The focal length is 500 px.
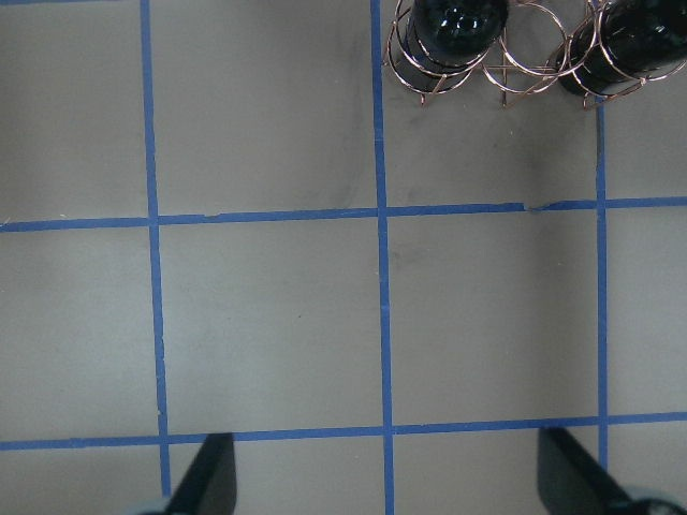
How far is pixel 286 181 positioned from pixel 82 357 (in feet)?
0.957

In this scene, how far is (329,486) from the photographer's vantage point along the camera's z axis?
548 millimetres

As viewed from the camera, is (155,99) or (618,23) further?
(155,99)

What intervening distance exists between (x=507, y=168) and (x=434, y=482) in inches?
13.92

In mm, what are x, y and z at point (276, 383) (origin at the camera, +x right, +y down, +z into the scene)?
(-80, 141, 541)

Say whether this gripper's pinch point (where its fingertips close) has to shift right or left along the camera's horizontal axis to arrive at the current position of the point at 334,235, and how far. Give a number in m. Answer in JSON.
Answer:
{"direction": "left", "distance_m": 0.028}

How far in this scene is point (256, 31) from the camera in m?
0.522

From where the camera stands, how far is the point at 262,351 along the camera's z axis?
1.768 ft

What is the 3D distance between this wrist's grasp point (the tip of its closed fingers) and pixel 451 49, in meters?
0.309

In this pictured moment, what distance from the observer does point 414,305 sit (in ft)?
1.769

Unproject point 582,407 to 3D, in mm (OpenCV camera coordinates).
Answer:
(257, 170, 548)

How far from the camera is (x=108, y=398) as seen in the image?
0.538 m

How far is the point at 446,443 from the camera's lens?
1.796ft

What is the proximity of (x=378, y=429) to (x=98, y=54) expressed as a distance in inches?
19.74

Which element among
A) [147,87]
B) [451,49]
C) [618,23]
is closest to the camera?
[451,49]

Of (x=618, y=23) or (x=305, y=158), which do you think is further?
(x=305, y=158)

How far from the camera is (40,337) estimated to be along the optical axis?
534 millimetres

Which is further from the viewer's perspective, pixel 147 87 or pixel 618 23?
pixel 147 87

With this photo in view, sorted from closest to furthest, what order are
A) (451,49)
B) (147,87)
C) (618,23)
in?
(451,49), (618,23), (147,87)

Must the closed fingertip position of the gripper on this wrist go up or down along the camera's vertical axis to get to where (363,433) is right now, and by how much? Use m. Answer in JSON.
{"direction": "down", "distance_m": 0.138}

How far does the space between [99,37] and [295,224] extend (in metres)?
0.285

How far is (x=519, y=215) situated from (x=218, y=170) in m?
0.326

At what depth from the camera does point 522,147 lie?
0.533 meters

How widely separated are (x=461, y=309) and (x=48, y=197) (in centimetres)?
45.8

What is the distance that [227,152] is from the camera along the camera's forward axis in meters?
0.528

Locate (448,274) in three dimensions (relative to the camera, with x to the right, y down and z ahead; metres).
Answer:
(0.106, 0.022, 0.538)

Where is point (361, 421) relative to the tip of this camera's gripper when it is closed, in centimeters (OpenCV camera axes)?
(0.1, 12.3, 38.5)
